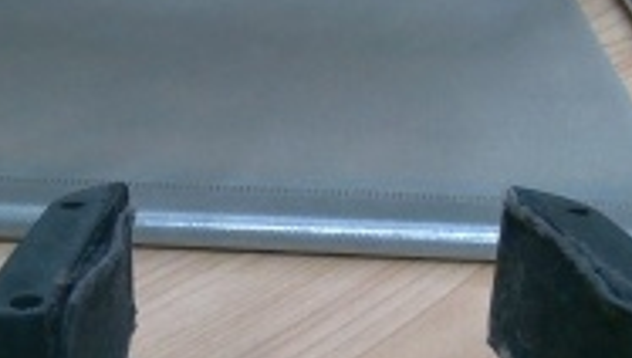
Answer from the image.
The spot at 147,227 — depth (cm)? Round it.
20 cm
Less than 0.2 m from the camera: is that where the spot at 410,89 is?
no
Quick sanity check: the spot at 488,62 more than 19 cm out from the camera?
yes
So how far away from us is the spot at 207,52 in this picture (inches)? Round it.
11 in
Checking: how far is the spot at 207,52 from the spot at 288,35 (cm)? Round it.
4 cm
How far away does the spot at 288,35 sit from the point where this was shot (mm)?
303 mm
